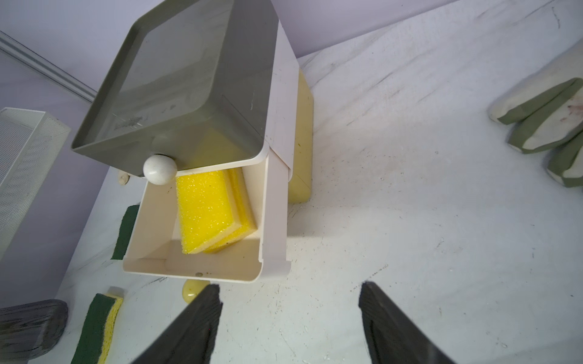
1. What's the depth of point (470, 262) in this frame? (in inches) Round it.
9 inches
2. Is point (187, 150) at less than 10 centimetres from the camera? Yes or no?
No
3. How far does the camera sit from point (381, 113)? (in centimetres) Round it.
32 centimetres
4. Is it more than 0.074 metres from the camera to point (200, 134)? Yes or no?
Yes
